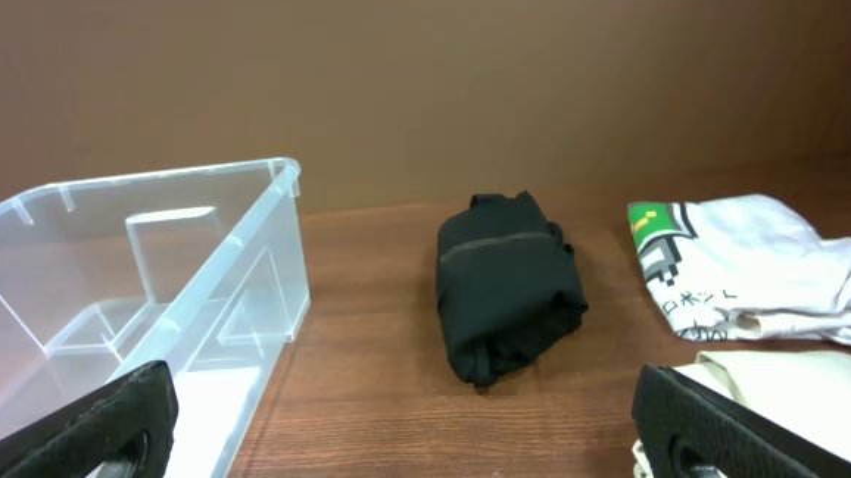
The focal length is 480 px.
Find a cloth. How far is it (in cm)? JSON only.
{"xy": [511, 299], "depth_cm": 32.0}
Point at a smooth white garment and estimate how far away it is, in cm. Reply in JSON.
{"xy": [819, 391], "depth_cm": 22.4}
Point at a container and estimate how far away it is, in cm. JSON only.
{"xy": [137, 266], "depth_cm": 47.3}
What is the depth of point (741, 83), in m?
0.560
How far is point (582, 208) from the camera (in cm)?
55.6
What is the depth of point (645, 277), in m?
0.409
